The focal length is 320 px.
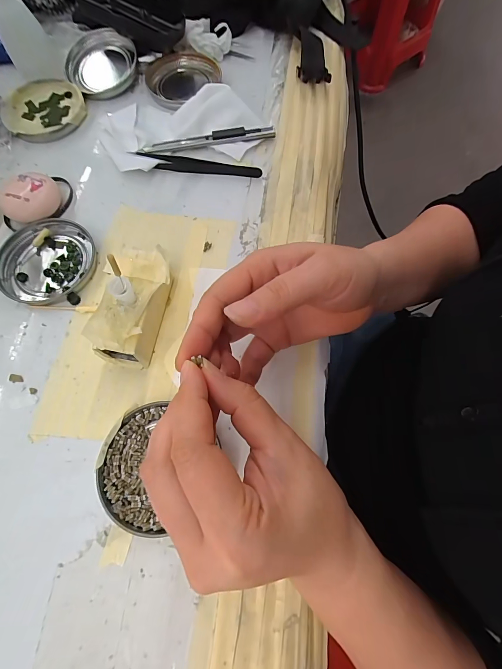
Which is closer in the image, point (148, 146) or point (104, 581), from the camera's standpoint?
point (104, 581)

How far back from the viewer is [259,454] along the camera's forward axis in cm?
15.1

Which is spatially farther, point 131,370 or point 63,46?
point 63,46

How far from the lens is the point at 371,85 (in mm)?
1491

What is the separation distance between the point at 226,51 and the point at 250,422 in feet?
1.356

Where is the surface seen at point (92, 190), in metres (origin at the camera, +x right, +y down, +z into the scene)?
(-0.148, -0.135, 0.300)

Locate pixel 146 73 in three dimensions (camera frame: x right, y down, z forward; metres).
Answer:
(-0.114, -0.286, 0.351)

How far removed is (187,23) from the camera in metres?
0.350

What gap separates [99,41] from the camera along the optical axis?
33.9 centimetres

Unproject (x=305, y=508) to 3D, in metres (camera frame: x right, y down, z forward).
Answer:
(0.023, 0.075, 0.138)

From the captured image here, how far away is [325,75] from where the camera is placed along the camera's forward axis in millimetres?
321

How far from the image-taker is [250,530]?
0.118 meters

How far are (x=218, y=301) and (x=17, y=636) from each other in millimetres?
227

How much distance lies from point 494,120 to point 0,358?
192.1 centimetres

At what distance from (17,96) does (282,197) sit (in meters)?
0.304

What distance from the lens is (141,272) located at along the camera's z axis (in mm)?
229

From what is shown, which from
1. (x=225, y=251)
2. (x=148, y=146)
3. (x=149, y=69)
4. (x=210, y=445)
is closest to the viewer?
(x=210, y=445)

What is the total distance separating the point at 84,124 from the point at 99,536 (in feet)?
1.210

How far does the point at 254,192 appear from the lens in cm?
29.6

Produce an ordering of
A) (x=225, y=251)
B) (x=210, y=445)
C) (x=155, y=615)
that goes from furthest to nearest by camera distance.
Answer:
(x=225, y=251), (x=155, y=615), (x=210, y=445)

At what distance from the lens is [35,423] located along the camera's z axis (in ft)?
0.745

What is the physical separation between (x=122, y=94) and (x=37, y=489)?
0.377 meters

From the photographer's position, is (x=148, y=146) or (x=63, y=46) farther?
(x=63, y=46)
